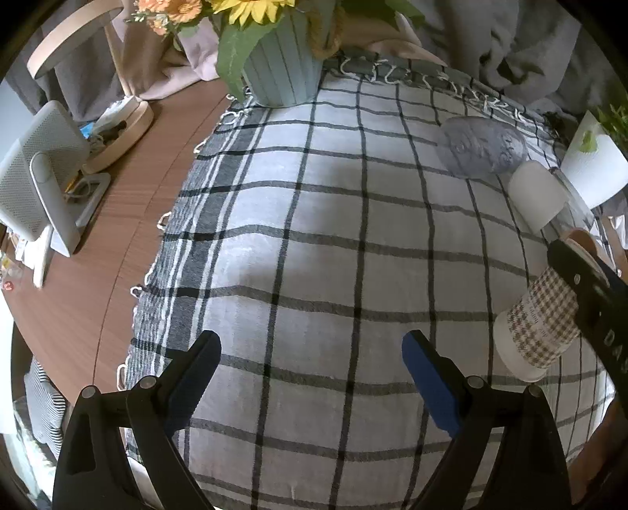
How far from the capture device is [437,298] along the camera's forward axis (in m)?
0.17

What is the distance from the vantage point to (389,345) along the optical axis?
0.16 metres

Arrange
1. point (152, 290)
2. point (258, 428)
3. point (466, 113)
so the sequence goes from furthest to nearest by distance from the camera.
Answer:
point (466, 113), point (152, 290), point (258, 428)

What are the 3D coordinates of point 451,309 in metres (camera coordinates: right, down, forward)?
(0.112, 0.035, 0.167)

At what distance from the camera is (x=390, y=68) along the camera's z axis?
0.943 ft

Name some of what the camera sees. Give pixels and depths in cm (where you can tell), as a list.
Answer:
- wooden table (130, 204): 23.3 cm
- round wooden tray (118, 133)
- small white fan (35, 192)

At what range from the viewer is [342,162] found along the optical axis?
8.90 inches

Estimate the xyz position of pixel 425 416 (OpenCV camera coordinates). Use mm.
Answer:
(84, 110, 138)

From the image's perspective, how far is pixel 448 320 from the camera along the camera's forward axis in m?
0.16

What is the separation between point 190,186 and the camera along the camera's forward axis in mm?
226

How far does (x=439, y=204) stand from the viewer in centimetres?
20.4

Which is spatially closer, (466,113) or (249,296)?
(249,296)

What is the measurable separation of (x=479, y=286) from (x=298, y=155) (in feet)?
0.71

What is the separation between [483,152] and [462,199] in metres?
0.06

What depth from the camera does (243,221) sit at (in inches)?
7.96

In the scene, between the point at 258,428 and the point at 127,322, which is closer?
the point at 258,428

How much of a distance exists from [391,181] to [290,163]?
0.10 metres

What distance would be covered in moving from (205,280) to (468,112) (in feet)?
1.46
